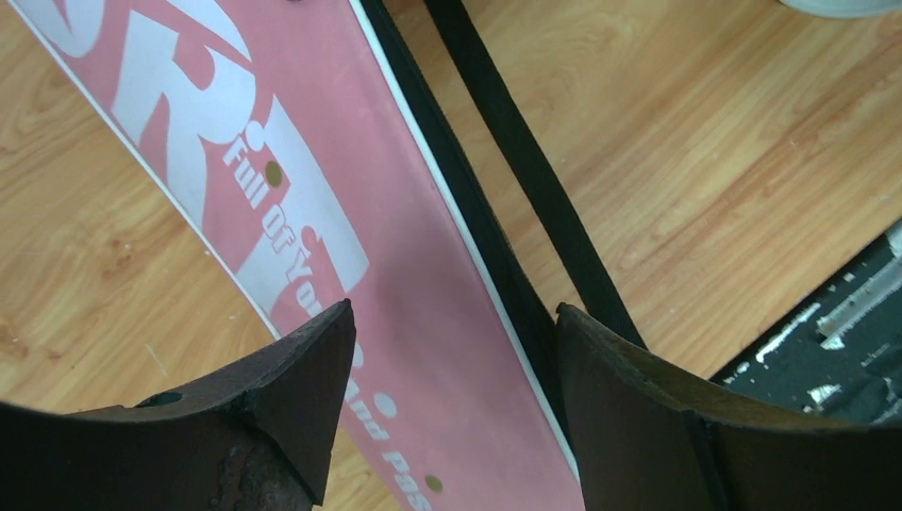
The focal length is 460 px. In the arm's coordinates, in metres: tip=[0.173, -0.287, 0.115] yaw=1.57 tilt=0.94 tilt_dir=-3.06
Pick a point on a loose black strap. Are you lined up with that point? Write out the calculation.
Loose black strap: pixel (532, 160)
Spot straight below the gripper: (476, 299)
Gap right in the image ≈ 0.029 m
Gap up in the image ≈ 0.076 m
Image right, in the arm's axes = (cos(yaw), sin(yaw)) = (cos(1.57), sin(1.57)) = (0.001, 1.000)
Image up, in the arm's axes = (-sin(yaw), cos(yaw)) = (-1.000, 0.001)
Move = gap right × image right + gap up × image up = 0.029 × (0.001, 1.000) + 0.076 × (-1.000, 0.001) = (-0.076, 0.029) m
Goal = tip + move = (0.173, -0.287) + (-0.076, 0.029) = (0.097, -0.258) m
Distance to move = √((-0.076)² + 0.029²) = 0.081 m
Lined up (within 0.02 m)? 0.081 ≥ 0.02, so no
